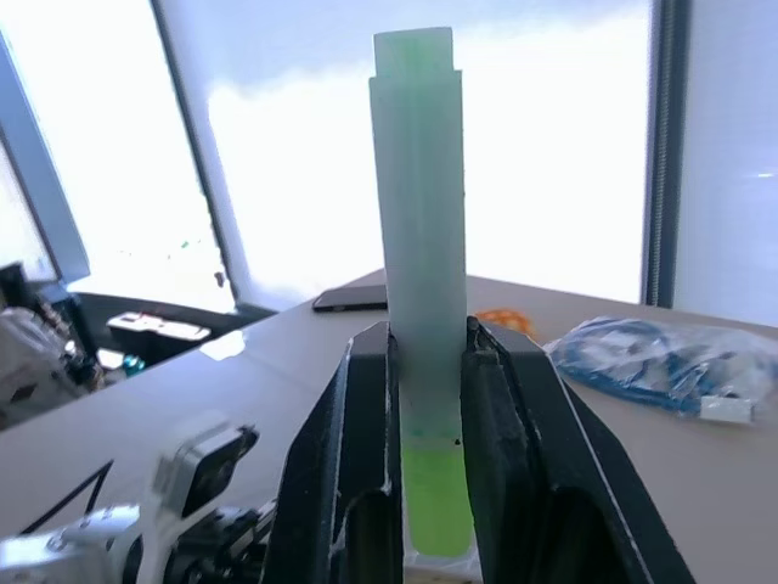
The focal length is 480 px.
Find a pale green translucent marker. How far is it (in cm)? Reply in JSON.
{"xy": [419, 245], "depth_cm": 8.5}
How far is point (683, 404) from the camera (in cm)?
42.9
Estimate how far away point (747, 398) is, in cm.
40.1
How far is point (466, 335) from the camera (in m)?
0.092
